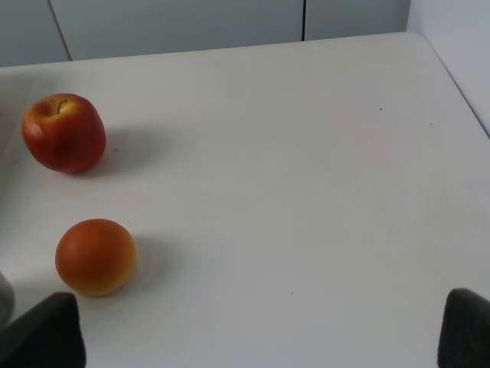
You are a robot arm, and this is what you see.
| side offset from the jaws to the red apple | 7 inches to the left |
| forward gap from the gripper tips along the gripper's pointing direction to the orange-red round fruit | 9 inches |
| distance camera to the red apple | 19 inches |
